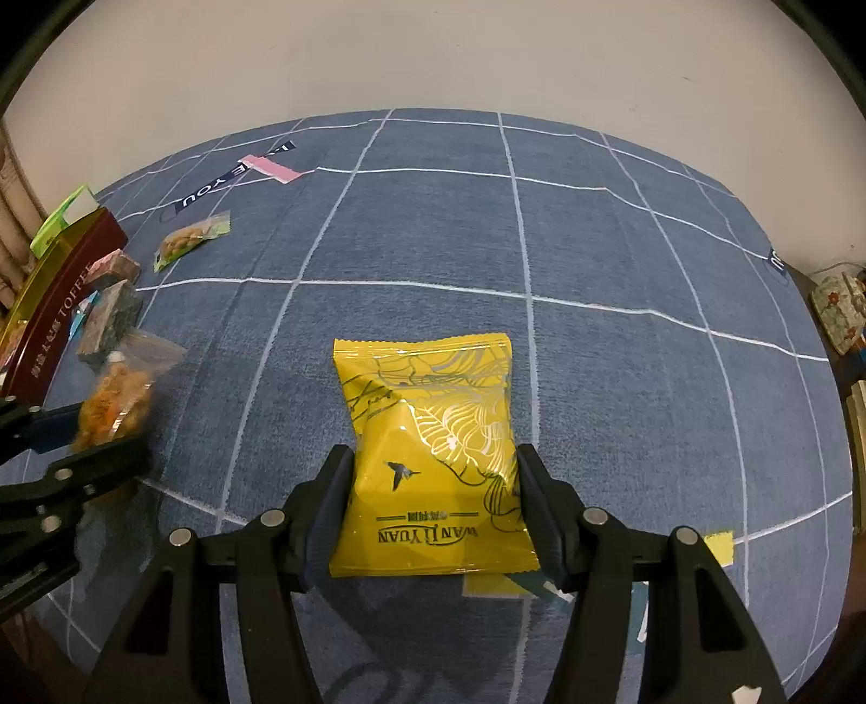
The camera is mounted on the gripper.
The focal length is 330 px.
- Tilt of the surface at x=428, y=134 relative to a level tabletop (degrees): 0 deg
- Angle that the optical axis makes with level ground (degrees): 59 deg
